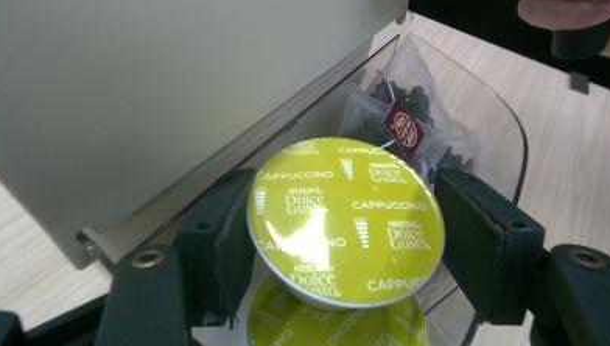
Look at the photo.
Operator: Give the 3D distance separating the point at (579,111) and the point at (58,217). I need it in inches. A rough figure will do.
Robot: Approx. 18 inches.
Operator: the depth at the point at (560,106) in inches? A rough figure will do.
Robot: Approx. 14 inches.
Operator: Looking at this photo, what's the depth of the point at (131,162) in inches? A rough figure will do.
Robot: Approx. 3 inches.
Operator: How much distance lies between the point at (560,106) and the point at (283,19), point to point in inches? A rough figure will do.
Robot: Approx. 15 inches.
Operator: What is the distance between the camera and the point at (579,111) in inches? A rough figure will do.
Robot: Approx. 14 inches.
